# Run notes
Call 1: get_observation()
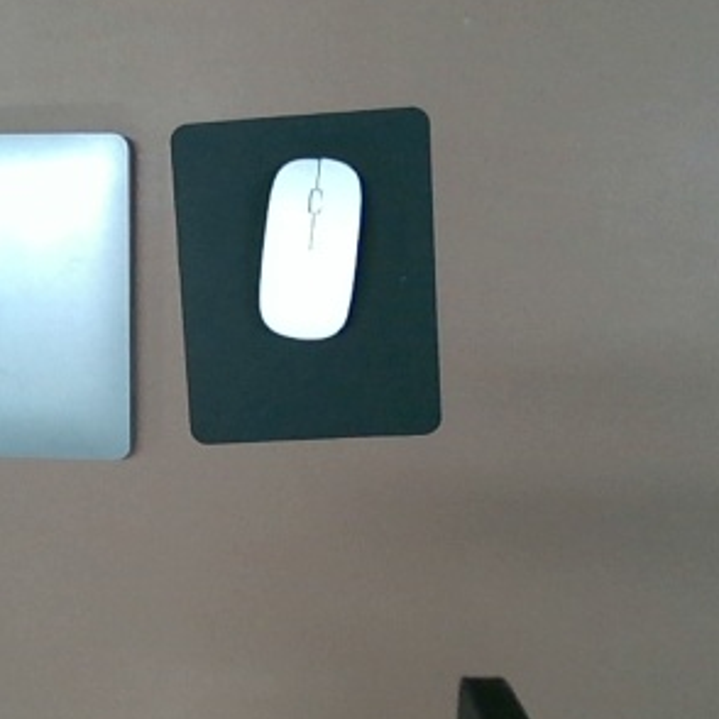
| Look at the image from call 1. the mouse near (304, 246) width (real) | 6.1cm |
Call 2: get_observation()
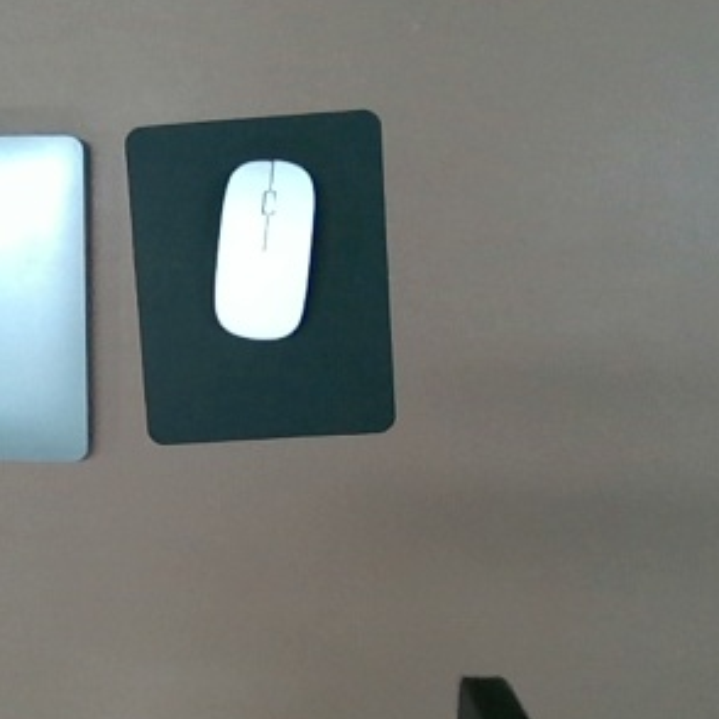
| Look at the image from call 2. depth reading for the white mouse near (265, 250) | 59.7cm |
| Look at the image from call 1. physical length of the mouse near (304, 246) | 11.2cm |
